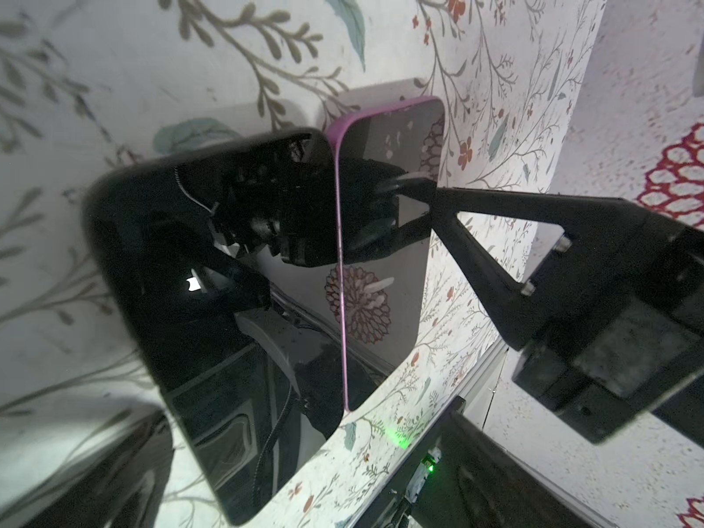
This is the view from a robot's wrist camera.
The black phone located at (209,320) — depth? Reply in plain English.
81 millimeters or so.

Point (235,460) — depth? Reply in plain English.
109 millimeters or so.

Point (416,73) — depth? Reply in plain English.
134 millimeters or so.

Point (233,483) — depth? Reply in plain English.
112 millimeters or so.

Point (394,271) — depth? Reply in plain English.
153 millimeters or so.

